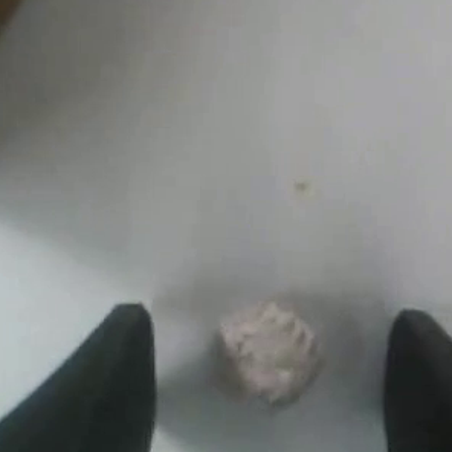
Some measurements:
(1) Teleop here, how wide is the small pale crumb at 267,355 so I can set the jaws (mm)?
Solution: ~17 mm
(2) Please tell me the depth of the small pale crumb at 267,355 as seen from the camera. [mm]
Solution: ~122 mm
